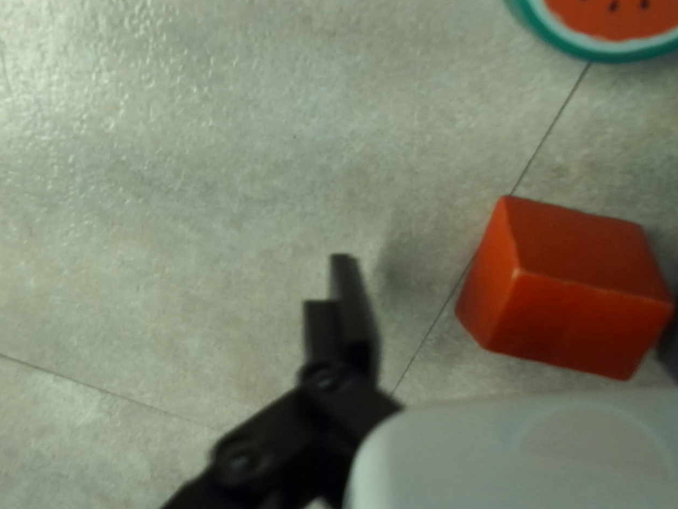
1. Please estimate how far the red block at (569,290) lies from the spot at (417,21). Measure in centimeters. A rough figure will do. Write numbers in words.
Eight centimetres.
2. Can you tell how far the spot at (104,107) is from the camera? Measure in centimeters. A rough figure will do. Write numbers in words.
Sixteen centimetres.
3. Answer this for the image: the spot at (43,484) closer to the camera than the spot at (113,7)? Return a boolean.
False
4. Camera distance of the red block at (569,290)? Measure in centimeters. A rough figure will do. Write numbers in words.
Fifteen centimetres.
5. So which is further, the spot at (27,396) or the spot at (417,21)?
The spot at (27,396).
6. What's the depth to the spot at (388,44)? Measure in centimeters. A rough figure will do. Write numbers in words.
Fifteen centimetres.
